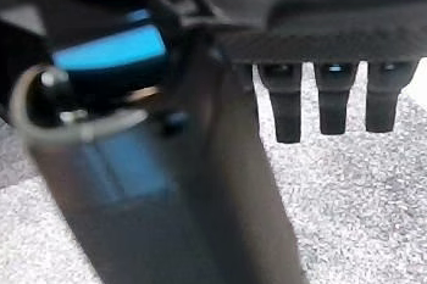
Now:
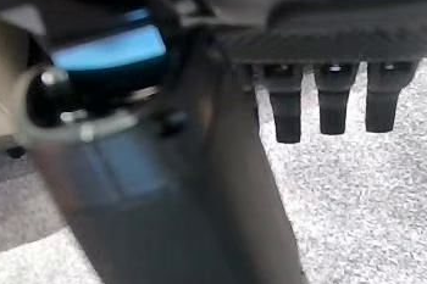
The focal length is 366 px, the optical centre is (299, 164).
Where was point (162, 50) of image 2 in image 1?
on the gripper
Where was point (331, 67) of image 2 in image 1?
on the gripper
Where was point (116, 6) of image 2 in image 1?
on the gripper
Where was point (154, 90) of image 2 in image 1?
on the gripper
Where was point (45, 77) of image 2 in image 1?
on the gripper
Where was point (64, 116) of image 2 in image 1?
on the gripper
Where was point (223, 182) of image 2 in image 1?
on the gripper
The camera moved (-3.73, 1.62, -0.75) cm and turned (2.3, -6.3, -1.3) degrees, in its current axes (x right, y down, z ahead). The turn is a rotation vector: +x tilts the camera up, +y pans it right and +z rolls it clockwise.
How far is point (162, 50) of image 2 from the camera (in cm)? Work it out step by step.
Same point in image 1: it moves with the camera, so can't triangulate
Depth ≈ 5.7 cm
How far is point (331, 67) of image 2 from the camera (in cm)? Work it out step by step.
Same point in image 1: it moves with the camera, so can't triangulate
Depth ≈ 11.7 cm
